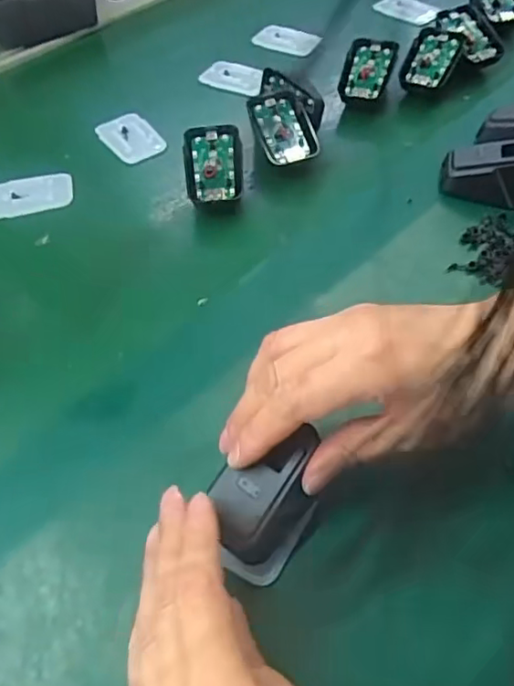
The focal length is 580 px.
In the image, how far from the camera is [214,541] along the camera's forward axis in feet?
0.772

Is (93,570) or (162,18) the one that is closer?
(93,570)

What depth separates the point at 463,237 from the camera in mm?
420

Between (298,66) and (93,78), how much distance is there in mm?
221

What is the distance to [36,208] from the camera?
453mm

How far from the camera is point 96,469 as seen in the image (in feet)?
1.038

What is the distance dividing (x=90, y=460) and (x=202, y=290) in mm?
141

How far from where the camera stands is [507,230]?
41.9cm

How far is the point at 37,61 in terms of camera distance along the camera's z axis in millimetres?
585

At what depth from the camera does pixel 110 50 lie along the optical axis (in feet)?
1.981

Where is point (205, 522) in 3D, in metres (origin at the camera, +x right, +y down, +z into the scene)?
(-0.021, 0.073, 0.244)

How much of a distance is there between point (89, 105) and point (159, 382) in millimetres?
410

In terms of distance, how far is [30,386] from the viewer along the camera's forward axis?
0.360 meters

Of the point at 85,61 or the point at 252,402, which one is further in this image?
the point at 85,61

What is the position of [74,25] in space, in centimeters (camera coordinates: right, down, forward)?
(-19.9, -34.6, 60.5)

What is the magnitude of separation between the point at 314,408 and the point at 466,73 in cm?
44.7

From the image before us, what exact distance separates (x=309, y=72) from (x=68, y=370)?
42.7 centimetres

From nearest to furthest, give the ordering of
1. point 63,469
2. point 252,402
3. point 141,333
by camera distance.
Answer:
point 252,402 → point 63,469 → point 141,333

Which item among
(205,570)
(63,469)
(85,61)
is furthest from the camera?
(85,61)

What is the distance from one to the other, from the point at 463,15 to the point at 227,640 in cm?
58.0

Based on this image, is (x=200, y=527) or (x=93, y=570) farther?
(x=93, y=570)

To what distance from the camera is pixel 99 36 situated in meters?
0.610

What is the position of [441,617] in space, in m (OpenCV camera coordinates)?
(0.090, 0.134, 0.302)
